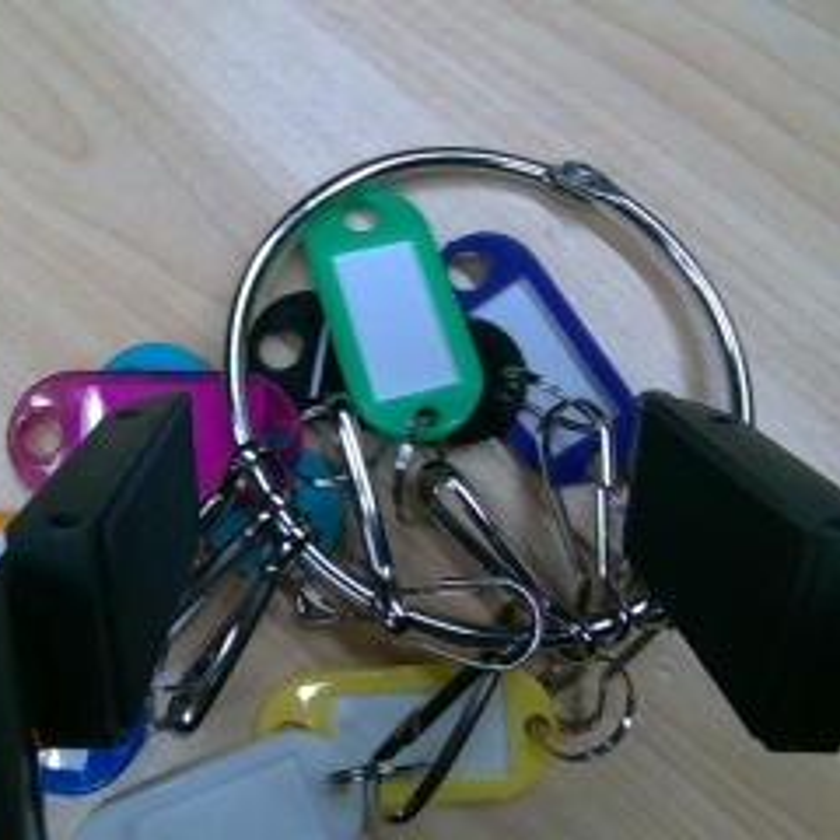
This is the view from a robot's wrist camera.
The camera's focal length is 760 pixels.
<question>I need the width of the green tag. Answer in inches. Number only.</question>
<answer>0.8</answer>
